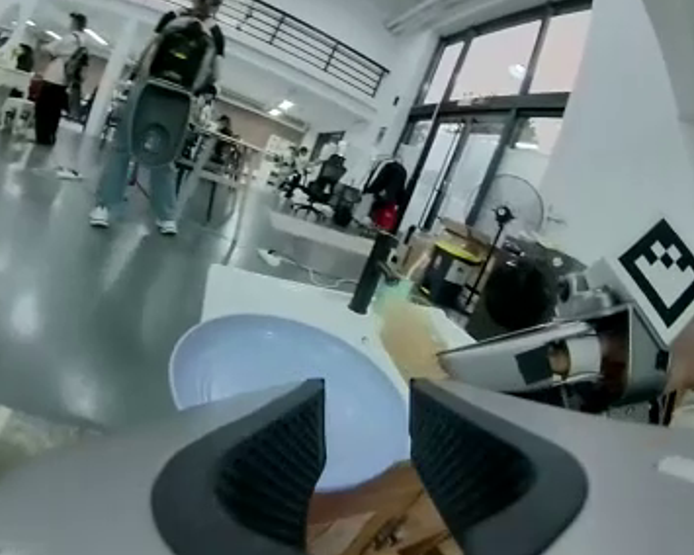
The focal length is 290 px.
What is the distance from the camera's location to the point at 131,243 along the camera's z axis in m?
1.455

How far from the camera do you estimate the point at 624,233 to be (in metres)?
1.744

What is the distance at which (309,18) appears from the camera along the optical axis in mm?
4363

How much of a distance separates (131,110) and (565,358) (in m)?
1.940

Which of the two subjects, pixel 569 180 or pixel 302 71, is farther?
pixel 302 71

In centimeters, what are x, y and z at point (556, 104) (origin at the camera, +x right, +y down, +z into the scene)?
(234.1, -189.2, 251.4)

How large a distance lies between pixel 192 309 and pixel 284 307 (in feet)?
2.801

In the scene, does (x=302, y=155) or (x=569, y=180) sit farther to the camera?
(x=302, y=155)

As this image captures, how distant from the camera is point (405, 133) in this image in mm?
4969

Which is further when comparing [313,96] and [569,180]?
[313,96]

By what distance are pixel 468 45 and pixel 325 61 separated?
2.685 metres

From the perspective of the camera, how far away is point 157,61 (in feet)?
4.040

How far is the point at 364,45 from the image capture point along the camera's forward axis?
16.098 ft

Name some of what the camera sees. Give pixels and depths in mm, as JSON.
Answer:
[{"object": "plate", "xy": [255, 362], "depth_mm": 344}]

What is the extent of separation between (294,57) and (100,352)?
18.553ft

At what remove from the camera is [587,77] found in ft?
6.366

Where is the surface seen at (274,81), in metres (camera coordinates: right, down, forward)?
(-1.416, -3.656, 4.791)

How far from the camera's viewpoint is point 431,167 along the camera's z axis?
4308 millimetres
